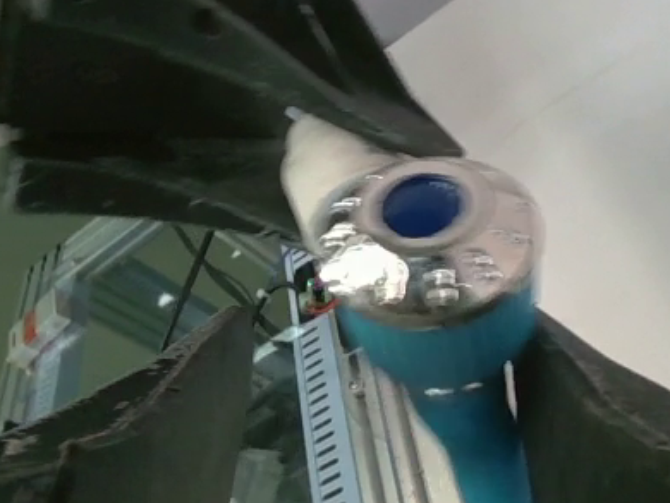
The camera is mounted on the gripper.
Prompt: Estimate depth: point 598,356. Reply in plain English.
Response: Looking through the camera, point 598,356 is about 11.0 cm away.

Prompt: For the log: distance between point 667,186 and point 598,356? Reply in plain English.
Response: A straight line from point 667,186 to point 598,356 would be 36.5 cm long.

Prompt: Is point 93,359 further back in the scene than point 639,83? Return a boolean.
Response: true

Prompt: Compared with point 212,141, is point 667,186 closer to the camera? Return a boolean.
Response: false

Prompt: How far is point 7,14 beyond point 105,423 as seen from the camera? Reply in plain English.
Response: Point 7,14 sits deeper in the scene than point 105,423, by 10.2 cm.

Prompt: Please determine how far apart point 639,83 and point 93,359 are. Reply in plain English.
Response: The actual distance between point 639,83 and point 93,359 is close to 68.6 cm.

